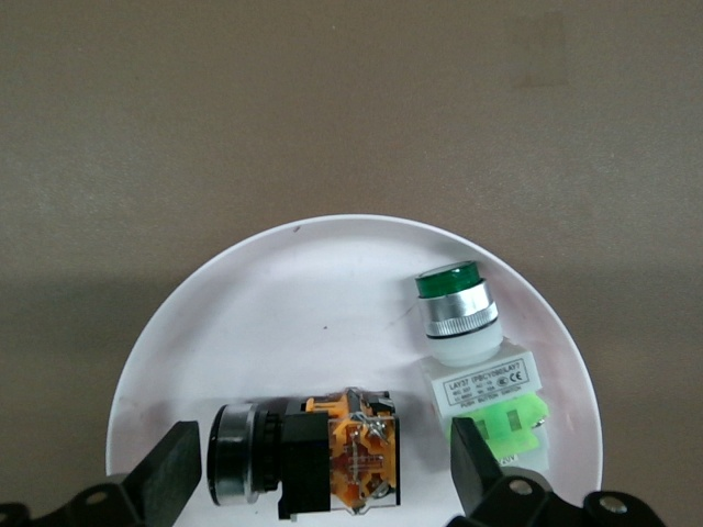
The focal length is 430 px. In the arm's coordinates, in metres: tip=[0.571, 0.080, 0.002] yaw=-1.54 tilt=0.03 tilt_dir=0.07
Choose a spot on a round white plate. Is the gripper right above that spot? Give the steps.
Round white plate: at (331, 286)
Spot straight below the gripper: (328, 429)
Offset right in the image ≈ 0.002 m
Offset up in the image ≈ 0.055 m
Image right, in the arm's axes = (cos(yaw), sin(yaw)) = (cos(-1.54), sin(-1.54)) = (0.031, -1.000)
Image up, in the arm's axes = (-sin(yaw), cos(yaw)) = (1.000, 0.031)
Move = offset right × image right + offset up × image up = 0.002 × (0.031, -1.000) + 0.055 × (1.000, 0.031) = (0.055, 0.000) m
Target = tip + move = (0.571, 0.080) + (0.055, 0.000) = (0.626, 0.080) m
Length of the move = √(0.055² + 0.000²) = 0.055 m
Lined up (within 0.02 m)? 0.055 ≥ 0.02, so no
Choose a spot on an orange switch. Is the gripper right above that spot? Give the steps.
Orange switch: at (301, 450)
Spot straight below the gripper: (328, 429)
Offset right in the image ≈ -0.008 m
Offset up in the image ≈ 0.000 m
Image right, in the arm's axes = (cos(yaw), sin(yaw)) = (cos(-1.54), sin(-1.54)) = (0.031, -1.000)
Image up, in the arm's axes = (-sin(yaw), cos(yaw)) = (1.000, 0.031)
Move = offset right × image right + offset up × image up = -0.008 × (0.031, -1.000) + 0.000 × (1.000, 0.031) = (0.000, 0.008) m
Target = tip + move = (0.571, 0.080) + (0.000, 0.008) = (0.571, 0.088) m
Length of the move = √(0.000² + 0.008²) = 0.008 m
Lined up (within 0.02 m)? 0.008 < 0.02, so yes
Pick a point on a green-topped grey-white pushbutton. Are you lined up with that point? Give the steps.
Green-topped grey-white pushbutton: at (472, 352)
Spot straight below the gripper: (328, 429)
Offset right in the image ≈ 0.052 m
Offset up in the image ≈ 0.032 m
Image right, in the arm's axes = (cos(yaw), sin(yaw)) = (cos(-1.54), sin(-1.54)) = (0.031, -1.000)
Image up, in the arm's axes = (-sin(yaw), cos(yaw)) = (1.000, 0.031)
Move = offset right × image right + offset up × image up = 0.052 × (0.031, -1.000) + 0.032 × (1.000, 0.031) = (0.034, -0.051) m
Target = tip + move = (0.571, 0.080) + (0.034, -0.051) = (0.605, 0.029) m
Length of the move = √(0.034² + (-0.051)²) = 0.061 m
Lined up (within 0.02 m)? 0.061 ≥ 0.02, so no
